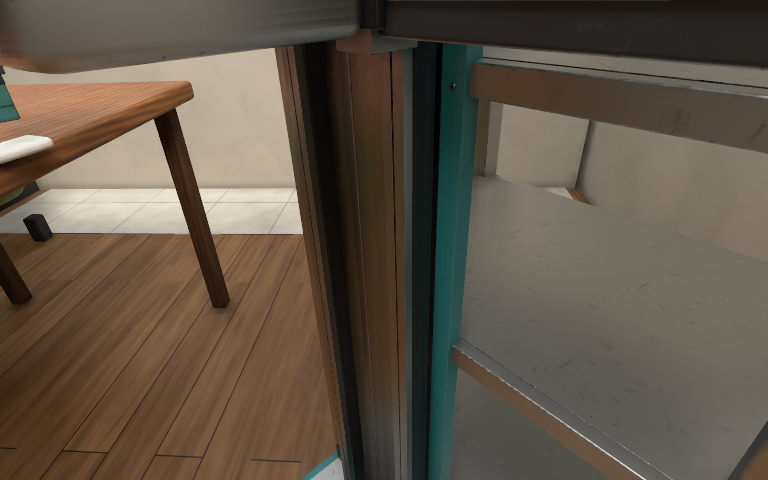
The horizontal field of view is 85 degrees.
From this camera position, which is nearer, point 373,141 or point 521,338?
point 373,141

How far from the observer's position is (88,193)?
7.818 feet

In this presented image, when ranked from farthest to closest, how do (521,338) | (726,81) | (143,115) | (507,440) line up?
(143,115) → (507,440) → (521,338) → (726,81)

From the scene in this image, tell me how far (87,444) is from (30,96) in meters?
0.874

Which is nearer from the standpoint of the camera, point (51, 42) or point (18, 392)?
point (51, 42)

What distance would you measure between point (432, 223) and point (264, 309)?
1.228 m

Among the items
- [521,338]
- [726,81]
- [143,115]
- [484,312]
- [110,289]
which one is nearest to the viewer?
[726,81]

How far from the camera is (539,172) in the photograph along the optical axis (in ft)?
7.226

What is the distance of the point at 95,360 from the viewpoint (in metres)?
1.298

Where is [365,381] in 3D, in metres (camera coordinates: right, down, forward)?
(-0.026, 0.202, 0.605)

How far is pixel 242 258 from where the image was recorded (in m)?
1.762

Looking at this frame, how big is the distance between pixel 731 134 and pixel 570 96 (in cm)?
7.8

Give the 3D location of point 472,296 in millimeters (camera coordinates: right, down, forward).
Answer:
(100, 64, 477)

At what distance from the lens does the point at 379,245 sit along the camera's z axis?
44.5 centimetres

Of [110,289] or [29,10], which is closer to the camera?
[29,10]

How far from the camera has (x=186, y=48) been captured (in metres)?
0.191

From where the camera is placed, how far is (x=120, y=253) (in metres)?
1.829

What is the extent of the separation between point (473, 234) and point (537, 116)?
66.78 inches

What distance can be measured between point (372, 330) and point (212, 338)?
1.013 m

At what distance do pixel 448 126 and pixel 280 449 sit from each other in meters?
0.976

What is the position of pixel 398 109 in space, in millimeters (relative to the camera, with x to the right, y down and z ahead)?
(10, -92, 298)

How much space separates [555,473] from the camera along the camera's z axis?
1.846 ft

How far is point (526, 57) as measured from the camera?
27.8 centimetres
